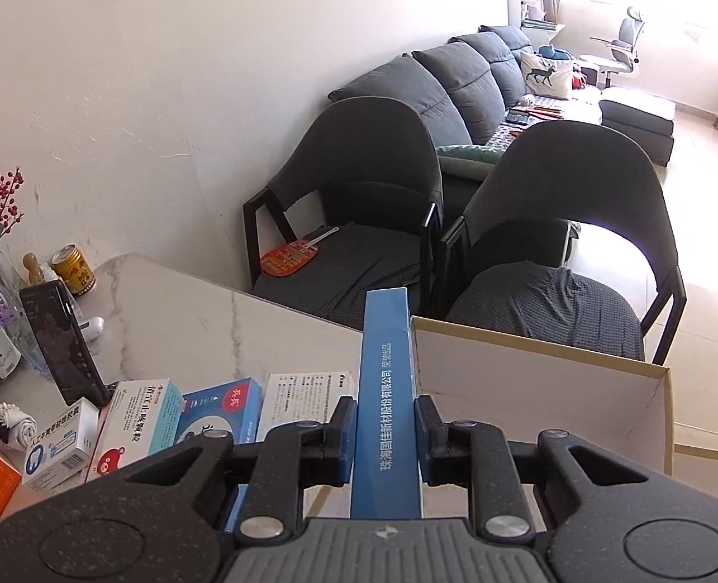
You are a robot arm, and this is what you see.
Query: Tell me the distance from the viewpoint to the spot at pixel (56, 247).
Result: Roughly 658 mm
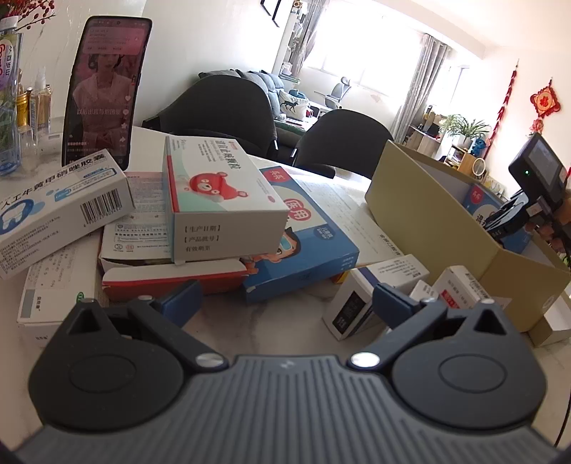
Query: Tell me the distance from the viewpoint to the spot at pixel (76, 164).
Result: Roughly 174 mm
